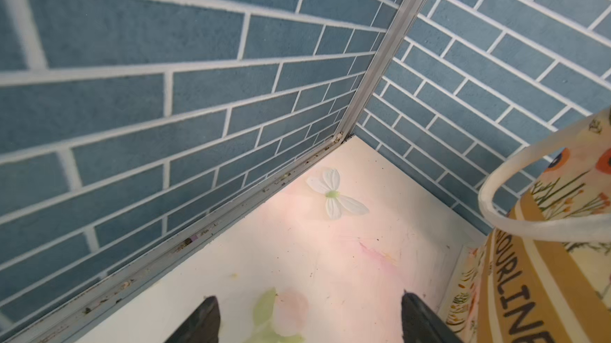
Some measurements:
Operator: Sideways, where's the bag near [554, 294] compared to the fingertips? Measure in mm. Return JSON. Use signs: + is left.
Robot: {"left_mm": -186}
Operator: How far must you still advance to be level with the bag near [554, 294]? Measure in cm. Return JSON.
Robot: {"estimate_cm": 5.5}
